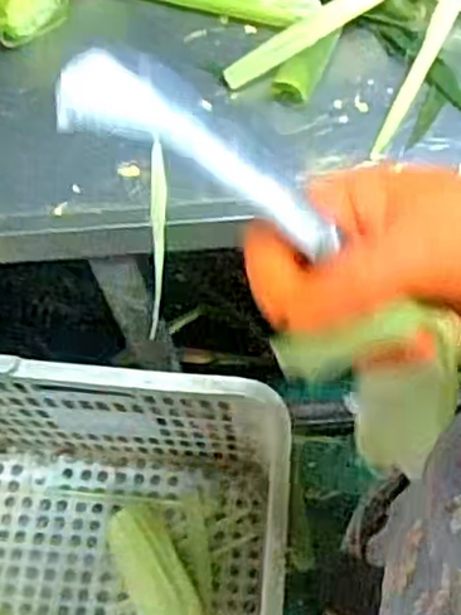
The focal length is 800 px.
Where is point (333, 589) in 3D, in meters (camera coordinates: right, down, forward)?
(0.086, 0.232, 0.665)

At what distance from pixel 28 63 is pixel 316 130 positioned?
0.255 m

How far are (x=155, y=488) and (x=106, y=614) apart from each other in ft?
0.504

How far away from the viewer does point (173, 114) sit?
674 millimetres

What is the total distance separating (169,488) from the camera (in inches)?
40.39

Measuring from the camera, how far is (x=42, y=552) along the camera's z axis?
39.27 inches

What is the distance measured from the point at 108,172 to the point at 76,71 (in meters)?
0.100

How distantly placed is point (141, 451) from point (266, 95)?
0.532m

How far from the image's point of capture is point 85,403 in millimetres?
873

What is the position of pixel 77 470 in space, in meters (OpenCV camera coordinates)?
(-0.193, 0.208, 1.056)

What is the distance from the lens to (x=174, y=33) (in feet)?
2.332

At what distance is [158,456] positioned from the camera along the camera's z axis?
3.461 ft

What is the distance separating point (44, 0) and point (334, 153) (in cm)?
27.4

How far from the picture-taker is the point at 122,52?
69.5 centimetres

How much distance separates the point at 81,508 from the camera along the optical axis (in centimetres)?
102.4

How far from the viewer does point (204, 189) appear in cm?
65.2

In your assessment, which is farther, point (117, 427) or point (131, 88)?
point (117, 427)

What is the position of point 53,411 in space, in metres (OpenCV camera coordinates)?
(-0.192, 0.113, 0.904)

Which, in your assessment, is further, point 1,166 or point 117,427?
point 117,427

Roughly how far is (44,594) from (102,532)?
0.304 feet

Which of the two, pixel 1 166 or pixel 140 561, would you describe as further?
pixel 140 561
